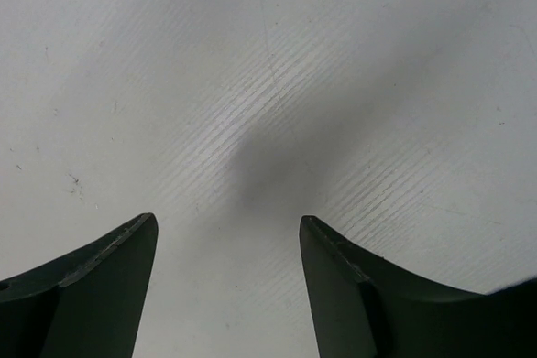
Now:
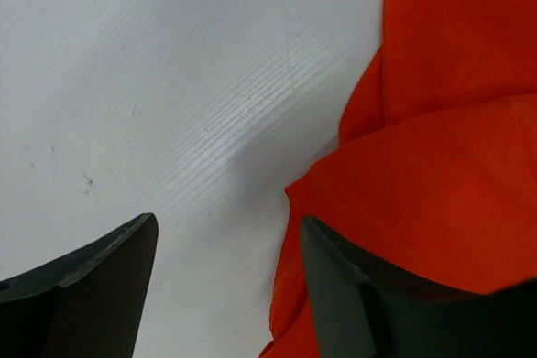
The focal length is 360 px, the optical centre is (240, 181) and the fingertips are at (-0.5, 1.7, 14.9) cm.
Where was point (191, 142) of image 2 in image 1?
[174, 136]
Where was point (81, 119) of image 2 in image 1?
[63, 118]
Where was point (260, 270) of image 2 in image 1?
[256, 267]
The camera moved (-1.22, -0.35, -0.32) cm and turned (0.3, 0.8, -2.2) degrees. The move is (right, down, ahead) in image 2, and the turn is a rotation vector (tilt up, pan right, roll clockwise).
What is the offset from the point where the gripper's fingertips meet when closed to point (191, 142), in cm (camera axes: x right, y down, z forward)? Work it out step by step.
Same point in image 1: (174, 136)
Lens distortion: small
With the camera's turn undone = (174, 136) rotated by (-0.3, -0.8, 2.2) degrees = (171, 135)
Shift in x = 171 - 191 = -20 px
Pixels from centre = 171 - 240 = -69 px
Depth = (focal length * move right - pixels from centre * move ahead) / shift = (360 * (-1.22) - (-69) * (-0.32)) / (-20) = (-439.2 - 22.08) / (-20) = -461.28 / (-20) = 23.1 cm
Right of the camera = (x - centre x) * depth / focal length = (191 - 240) * 23.1 / 360 = -3.1 cm
Down from the camera = (y - centre y) * depth / focal length = (142 - 181) * 23.1 / 360 = -2.5 cm
Offset = (right, down, depth) - fingertips = (-3.1, -2.5, 23.1) - (-0.5, 1.7, 14.9) = (-2.6, -4.2, 8.2) cm
Between the fingers? no
